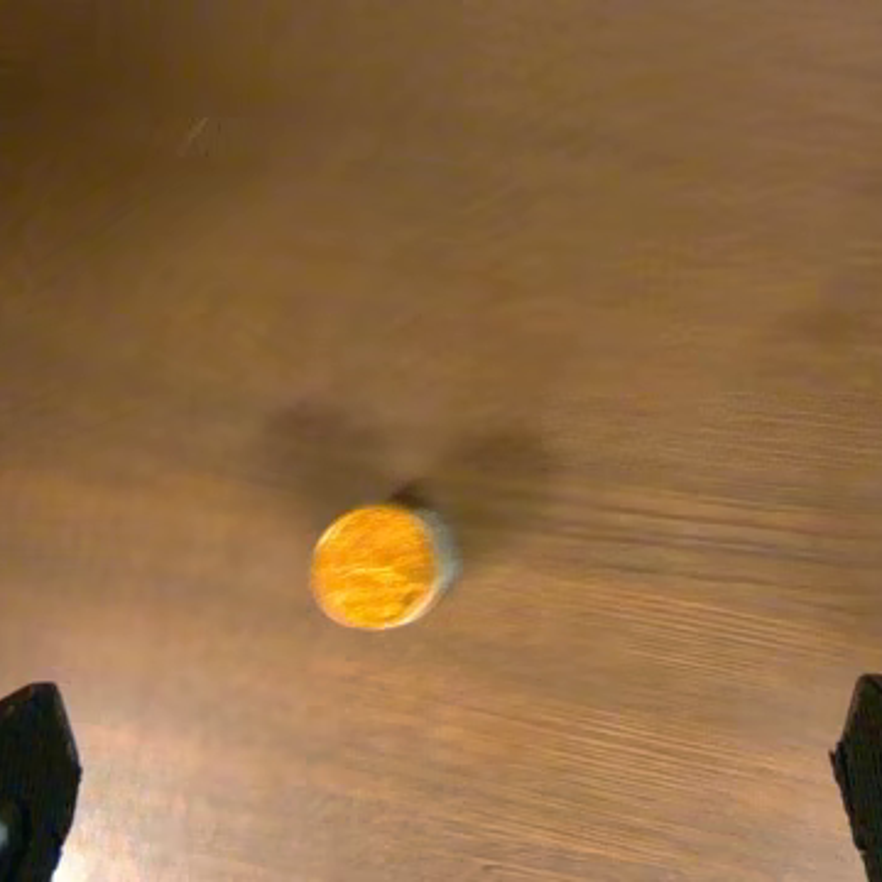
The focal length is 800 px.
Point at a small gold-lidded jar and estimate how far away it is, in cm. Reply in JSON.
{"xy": [383, 559], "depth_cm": 26.1}
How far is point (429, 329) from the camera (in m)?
0.316
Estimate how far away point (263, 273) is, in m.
0.326
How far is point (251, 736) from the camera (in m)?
0.304
